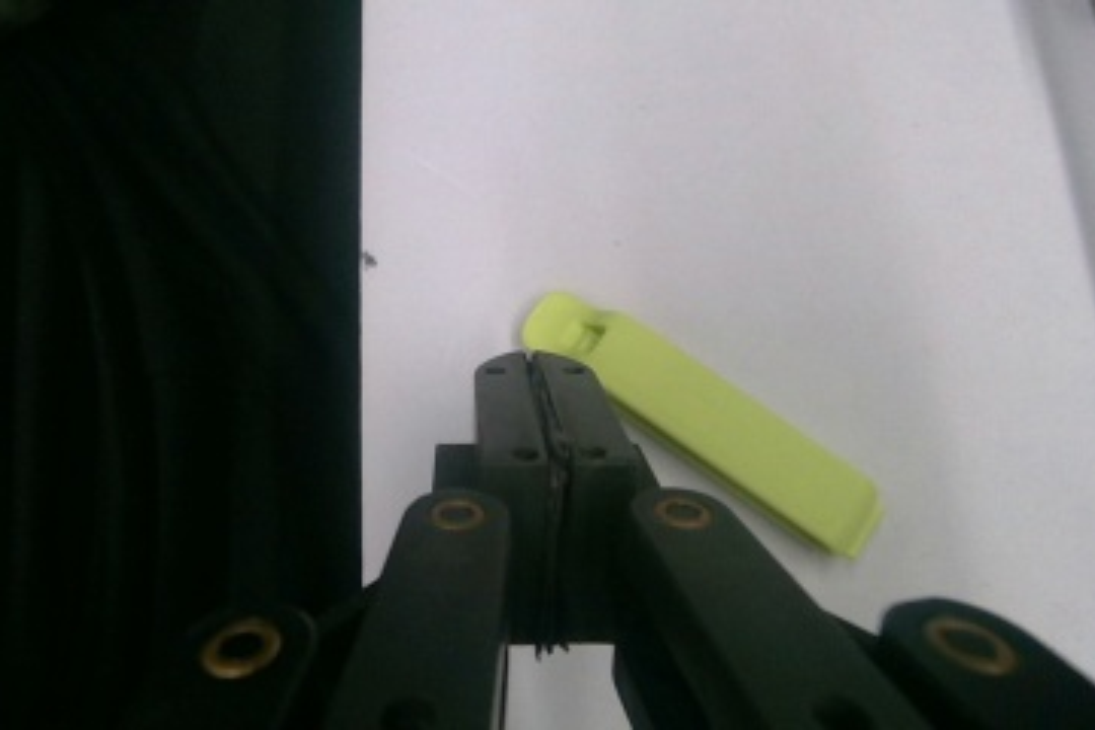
To fit around the small yellow-green clip at pixel (698, 412), the fingers should spread 14 mm.
End to end, the small yellow-green clip at pixel (698, 412) spans about 69 mm.
